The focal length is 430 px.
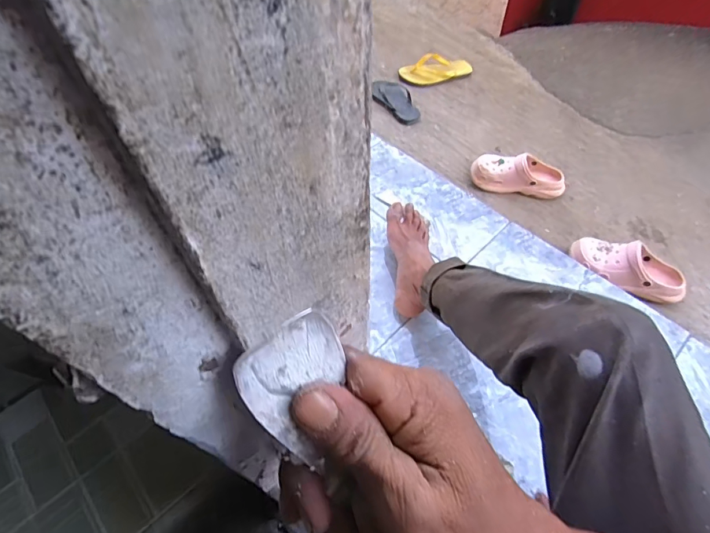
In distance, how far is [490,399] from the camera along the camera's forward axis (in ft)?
2.485

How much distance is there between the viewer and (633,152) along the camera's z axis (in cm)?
125.0

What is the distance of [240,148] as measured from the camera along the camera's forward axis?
100mm

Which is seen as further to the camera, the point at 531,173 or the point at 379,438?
the point at 531,173

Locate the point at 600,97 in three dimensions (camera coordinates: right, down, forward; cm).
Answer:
(88.6, -60.9, 155.7)

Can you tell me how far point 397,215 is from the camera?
0.913 metres

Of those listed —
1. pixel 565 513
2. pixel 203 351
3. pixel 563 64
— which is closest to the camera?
pixel 203 351

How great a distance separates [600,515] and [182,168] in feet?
1.479

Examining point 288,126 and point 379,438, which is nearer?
point 288,126

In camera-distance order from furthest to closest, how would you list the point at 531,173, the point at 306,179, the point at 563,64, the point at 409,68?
the point at 563,64 > the point at 409,68 > the point at 531,173 > the point at 306,179

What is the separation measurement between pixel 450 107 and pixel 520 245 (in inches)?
23.24

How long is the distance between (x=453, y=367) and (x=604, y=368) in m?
0.419

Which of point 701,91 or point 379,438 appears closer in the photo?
point 379,438

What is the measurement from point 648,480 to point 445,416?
30.4 centimetres

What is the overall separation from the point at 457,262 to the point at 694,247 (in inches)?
28.74

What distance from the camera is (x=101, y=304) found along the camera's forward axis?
11.0 cm

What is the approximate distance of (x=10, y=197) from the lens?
80 mm

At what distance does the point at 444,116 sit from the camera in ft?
4.306

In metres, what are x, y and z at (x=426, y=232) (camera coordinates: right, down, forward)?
(0.155, -0.075, 0.937)

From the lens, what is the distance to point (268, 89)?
0.314 ft

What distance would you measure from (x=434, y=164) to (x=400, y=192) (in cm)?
22.1

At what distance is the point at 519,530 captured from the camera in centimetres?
19.0

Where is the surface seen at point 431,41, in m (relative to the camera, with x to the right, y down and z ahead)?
(0.272, -0.795, 1.525)
